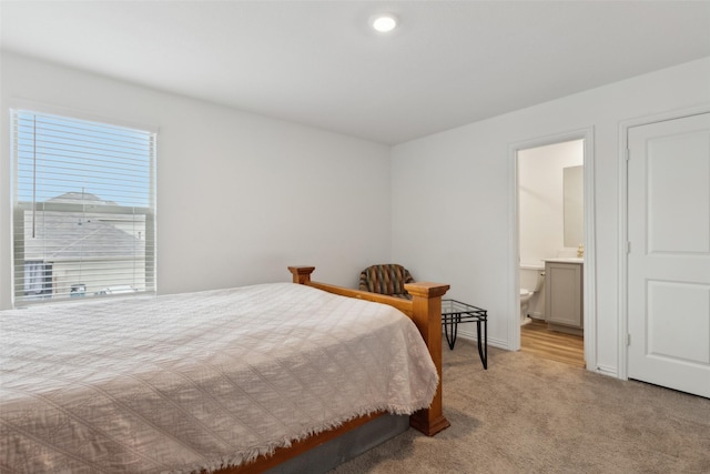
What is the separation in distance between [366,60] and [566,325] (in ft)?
12.1

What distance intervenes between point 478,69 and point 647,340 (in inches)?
94.0

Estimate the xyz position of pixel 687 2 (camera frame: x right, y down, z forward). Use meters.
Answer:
(1.73, -1.22, 1.84)

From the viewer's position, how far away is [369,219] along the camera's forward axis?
443 centimetres

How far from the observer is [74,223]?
8.50ft

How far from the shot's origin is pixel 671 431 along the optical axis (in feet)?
6.63

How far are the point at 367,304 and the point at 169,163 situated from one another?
2115mm

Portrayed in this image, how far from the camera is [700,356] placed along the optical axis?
2441 mm

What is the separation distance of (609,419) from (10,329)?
3.28 meters

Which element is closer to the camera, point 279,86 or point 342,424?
point 342,424

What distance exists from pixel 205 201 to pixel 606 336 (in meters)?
3.56

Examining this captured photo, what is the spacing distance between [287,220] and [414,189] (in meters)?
1.66

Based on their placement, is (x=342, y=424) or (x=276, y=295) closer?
(x=342, y=424)

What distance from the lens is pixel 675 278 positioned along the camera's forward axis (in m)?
2.54

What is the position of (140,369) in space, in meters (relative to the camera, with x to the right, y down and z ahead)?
(-0.72, 0.44, 1.18)

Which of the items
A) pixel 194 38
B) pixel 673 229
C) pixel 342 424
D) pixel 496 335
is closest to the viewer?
pixel 342 424

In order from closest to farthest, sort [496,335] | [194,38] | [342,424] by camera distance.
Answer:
[342,424], [194,38], [496,335]

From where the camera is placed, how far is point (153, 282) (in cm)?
290

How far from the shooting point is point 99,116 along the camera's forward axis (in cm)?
265

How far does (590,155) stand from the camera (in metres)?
2.92

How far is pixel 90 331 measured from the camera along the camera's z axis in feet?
5.25

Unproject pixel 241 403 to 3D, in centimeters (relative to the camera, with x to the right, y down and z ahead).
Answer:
(-41, 61, 129)

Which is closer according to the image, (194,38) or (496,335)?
(194,38)
